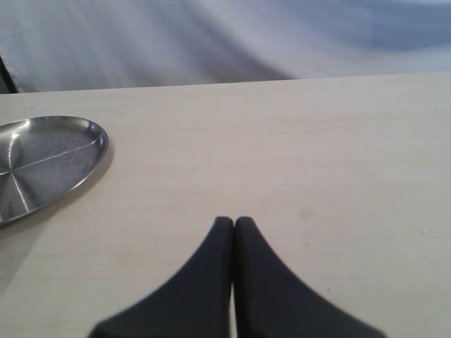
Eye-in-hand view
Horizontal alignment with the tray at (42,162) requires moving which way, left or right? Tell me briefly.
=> The tray at (42,162) is positioned to the gripper's left.
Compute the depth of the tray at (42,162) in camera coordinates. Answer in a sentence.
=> Looking through the camera, the tray at (42,162) is about 45.3 centimeters away.
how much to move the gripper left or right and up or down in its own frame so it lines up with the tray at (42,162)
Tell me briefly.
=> You'd move 23.3 centimeters to the left and 9.3 centimeters down.
